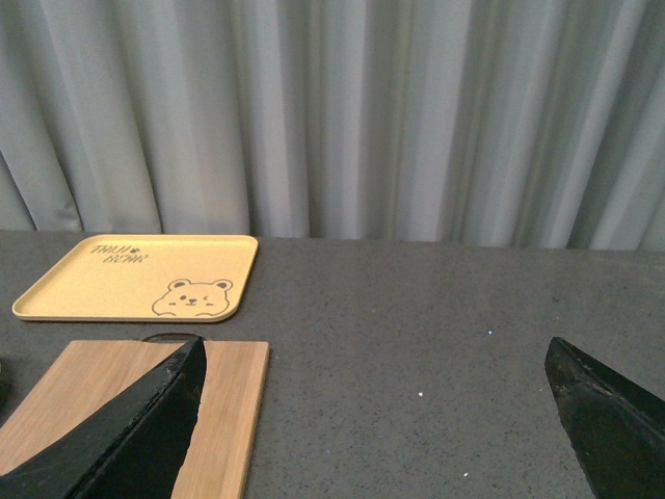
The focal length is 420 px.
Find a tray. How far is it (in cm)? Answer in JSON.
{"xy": [135, 277], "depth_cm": 64.6}
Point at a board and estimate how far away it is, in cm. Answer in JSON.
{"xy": [234, 404], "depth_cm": 40.6}
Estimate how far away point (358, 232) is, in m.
0.765
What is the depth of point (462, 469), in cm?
36.8
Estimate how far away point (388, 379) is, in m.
0.460
